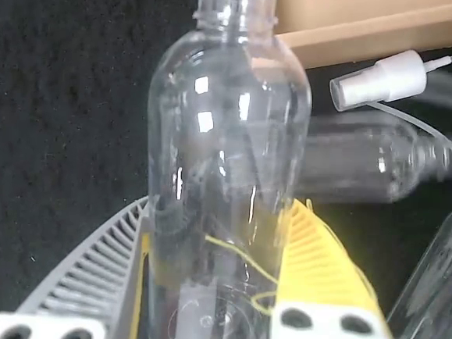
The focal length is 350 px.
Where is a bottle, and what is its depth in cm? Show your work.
Pixel: (367, 155)
Edges: (377, 112), (377, 201)
Span in pixels = 201 - 112 = 89 px
True span: about 4.9 cm
Distance = focal length * true span / span in pixels = 350 * 4.9 / 89 = 19.3 cm
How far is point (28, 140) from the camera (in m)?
0.24
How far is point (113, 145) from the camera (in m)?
0.23
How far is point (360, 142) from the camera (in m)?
0.19
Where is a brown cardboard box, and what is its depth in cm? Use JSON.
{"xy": [339, 17], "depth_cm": 20.1}
